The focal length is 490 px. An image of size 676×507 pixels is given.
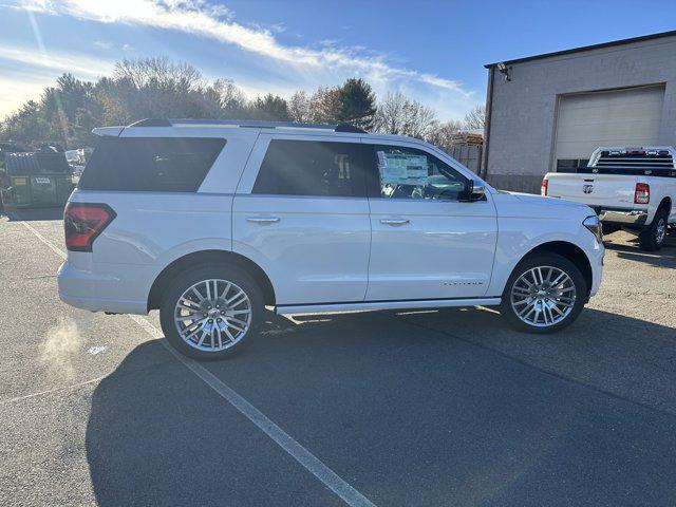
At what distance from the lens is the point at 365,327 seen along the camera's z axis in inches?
203

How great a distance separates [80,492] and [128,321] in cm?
293

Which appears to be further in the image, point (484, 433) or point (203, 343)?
point (203, 343)

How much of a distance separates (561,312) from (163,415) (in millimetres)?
3885

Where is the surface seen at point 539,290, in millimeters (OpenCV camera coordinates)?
(2023, 377, 4953)

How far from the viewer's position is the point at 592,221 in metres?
5.03

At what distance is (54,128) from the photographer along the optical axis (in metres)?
77.1

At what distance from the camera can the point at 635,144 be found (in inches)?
650

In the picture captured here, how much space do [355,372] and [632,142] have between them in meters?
16.5

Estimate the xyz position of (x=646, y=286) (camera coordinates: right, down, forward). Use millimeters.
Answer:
(4420, 476, 7047)

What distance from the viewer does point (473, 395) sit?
12.0 ft

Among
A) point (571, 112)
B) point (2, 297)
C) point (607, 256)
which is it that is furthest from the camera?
point (571, 112)

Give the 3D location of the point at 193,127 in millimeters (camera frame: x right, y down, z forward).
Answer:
(-1232, -1079, 4211)

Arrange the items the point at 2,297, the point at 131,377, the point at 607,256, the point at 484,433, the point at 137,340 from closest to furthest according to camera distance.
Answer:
the point at 484,433
the point at 131,377
the point at 137,340
the point at 2,297
the point at 607,256

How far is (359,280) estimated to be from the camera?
4391 millimetres

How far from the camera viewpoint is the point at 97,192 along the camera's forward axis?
3.92m

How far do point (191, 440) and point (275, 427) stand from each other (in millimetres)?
521

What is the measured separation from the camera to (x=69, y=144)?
229ft

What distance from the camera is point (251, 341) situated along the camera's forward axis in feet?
14.1

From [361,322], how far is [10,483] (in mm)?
3404

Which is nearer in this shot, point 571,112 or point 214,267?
point 214,267

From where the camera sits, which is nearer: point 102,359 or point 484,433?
point 484,433

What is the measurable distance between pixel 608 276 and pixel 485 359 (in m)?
4.55
